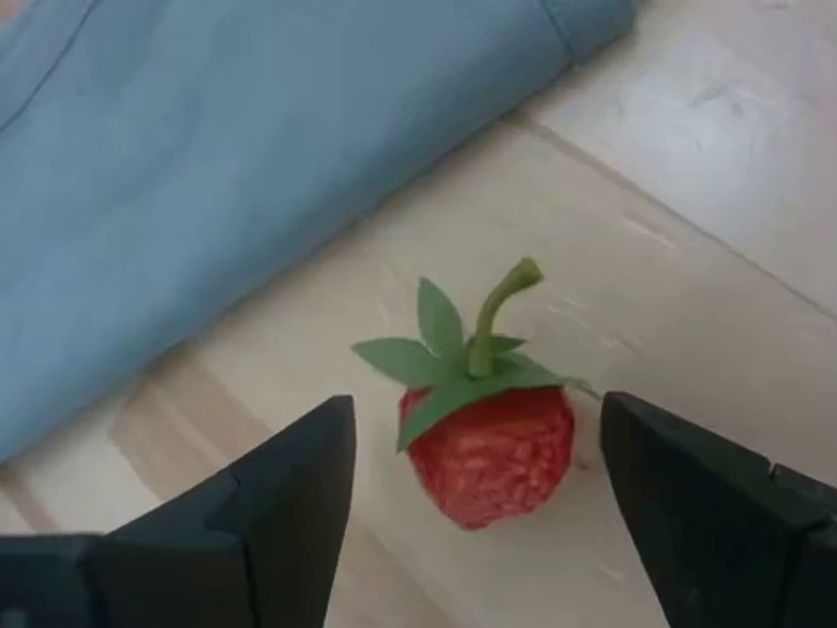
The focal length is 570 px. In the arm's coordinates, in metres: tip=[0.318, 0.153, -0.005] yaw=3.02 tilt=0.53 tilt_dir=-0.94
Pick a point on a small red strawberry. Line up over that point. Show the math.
Small red strawberry: pixel (485, 412)
Going straight down, the gripper lands at: (483, 413)
Gap right in the image ≈ 0.006 m
Gap up in the image ≈ 0.003 m
Image right, in the arm's axes = (cos(yaw), sin(yaw)) = (cos(3.02), sin(3.02)) = (-0.993, 0.121)
Image up, in the arm's axes = (-sin(yaw), cos(yaw)) = (-0.121, -0.993)
Move = gap right · image right + gap up · image up = 0.006 · (-0.993, 0.121) + 0.003 · (-0.121, -0.993) = (-0.006, -0.002) m
New position = tip + move = (0.318, 0.153) + (-0.006, -0.002) = (0.312, 0.151) m
Length of the move = √((-0.006)² + (-0.002)²) = 0.006 m
Lined up before the move (within 0.02 m)? 0.006 < 0.02, so yes
